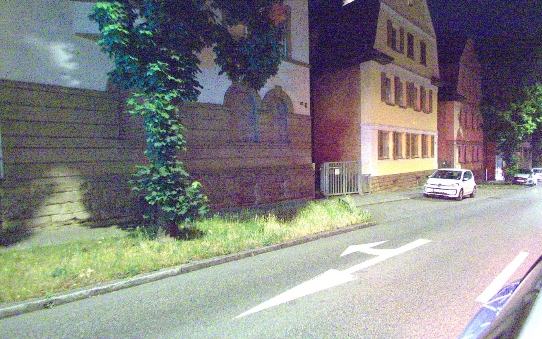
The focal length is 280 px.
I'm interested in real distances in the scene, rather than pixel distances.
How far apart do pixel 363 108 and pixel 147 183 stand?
505 inches

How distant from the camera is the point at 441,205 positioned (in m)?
11.3

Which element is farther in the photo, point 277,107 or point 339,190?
point 339,190

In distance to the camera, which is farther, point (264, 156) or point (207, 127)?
point (264, 156)

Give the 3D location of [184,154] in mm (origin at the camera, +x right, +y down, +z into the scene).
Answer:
(-2355, -332, 7968)

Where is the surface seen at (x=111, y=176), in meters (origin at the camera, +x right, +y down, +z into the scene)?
(-3.76, 0.25, 6.76)

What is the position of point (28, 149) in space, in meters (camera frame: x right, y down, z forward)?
(-4.93, -0.34, 5.77)

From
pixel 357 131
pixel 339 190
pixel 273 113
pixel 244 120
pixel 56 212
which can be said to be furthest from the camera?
pixel 357 131

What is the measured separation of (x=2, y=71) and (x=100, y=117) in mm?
1828

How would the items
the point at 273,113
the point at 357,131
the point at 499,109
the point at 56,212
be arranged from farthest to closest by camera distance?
the point at 499,109 > the point at 357,131 > the point at 273,113 > the point at 56,212

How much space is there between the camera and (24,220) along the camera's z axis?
5.72 metres

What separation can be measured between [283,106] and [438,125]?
1937 cm

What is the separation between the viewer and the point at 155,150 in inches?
190

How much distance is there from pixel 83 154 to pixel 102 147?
1.40ft

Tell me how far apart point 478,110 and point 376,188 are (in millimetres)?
20336

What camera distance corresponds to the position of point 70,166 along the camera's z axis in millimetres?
6253

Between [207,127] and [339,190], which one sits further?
[339,190]

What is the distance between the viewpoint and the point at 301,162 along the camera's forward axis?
11.2 meters

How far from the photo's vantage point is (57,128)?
6.08 metres

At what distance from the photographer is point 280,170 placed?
1028 cm

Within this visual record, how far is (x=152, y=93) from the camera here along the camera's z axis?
4630 millimetres

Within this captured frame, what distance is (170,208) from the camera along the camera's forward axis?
4.79m

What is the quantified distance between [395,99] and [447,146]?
10.9 metres
